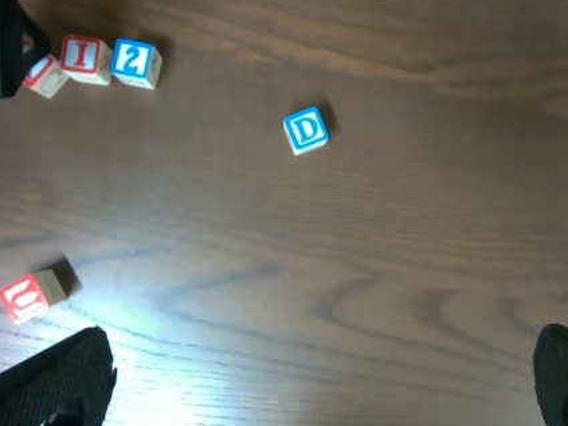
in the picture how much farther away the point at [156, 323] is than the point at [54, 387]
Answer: Approximately 30.7 cm
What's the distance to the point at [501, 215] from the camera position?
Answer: Approximately 39.2 cm
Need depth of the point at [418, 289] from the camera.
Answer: Approximately 39.0 cm
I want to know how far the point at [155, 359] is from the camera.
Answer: Approximately 38.8 cm
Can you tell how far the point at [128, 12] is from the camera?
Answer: Approximately 39.2 cm
